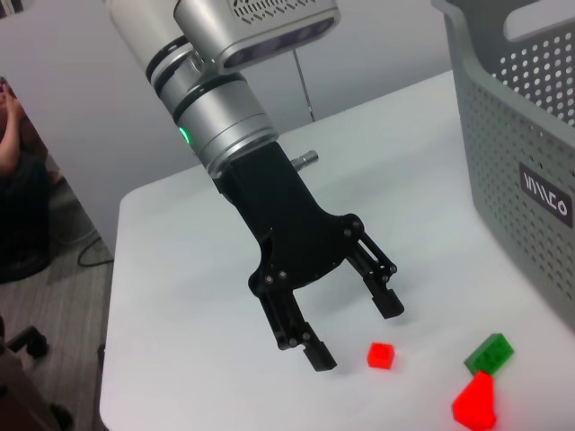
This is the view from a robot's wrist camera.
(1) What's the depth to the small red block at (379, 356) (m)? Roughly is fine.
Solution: Roughly 0.39 m.
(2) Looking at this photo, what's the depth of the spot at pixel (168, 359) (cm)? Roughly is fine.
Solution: It's roughly 46 cm from the lens.
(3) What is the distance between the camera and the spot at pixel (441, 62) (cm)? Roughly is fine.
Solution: 82 cm.
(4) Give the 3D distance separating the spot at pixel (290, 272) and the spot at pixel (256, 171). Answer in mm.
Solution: It's about 69 mm.
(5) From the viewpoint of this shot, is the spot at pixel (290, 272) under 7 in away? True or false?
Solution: false
